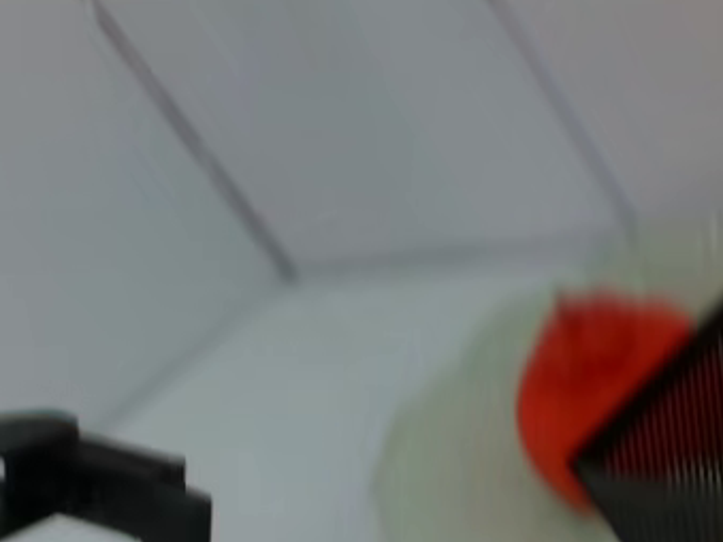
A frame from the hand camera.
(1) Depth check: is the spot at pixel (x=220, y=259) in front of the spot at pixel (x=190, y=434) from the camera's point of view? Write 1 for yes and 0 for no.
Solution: 0
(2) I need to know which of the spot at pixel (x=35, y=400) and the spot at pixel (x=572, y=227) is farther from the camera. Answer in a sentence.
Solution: The spot at pixel (x=35, y=400) is the farther one.
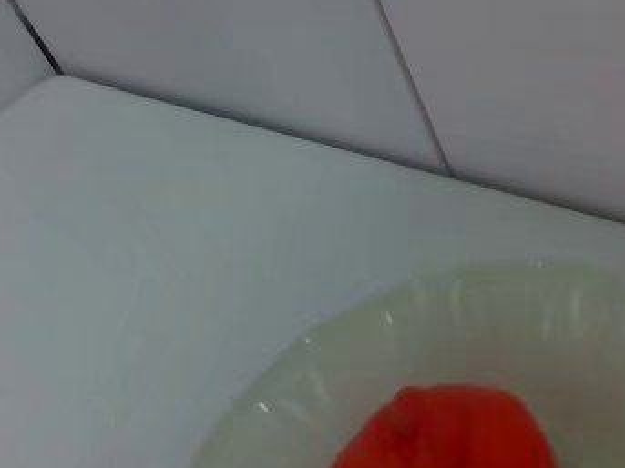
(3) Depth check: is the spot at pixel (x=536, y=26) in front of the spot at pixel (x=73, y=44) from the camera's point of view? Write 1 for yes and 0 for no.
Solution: 1
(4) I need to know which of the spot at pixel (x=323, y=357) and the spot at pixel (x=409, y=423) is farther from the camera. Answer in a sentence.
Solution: The spot at pixel (x=323, y=357) is the farther one.
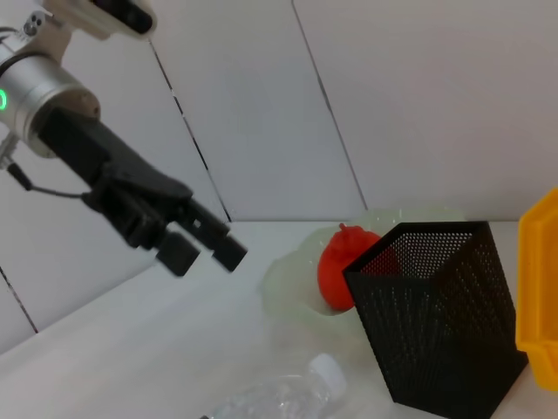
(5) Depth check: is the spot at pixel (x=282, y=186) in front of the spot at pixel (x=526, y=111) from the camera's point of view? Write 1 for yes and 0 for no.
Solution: 0
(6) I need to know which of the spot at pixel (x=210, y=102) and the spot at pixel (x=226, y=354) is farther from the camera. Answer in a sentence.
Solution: The spot at pixel (x=210, y=102) is the farther one.
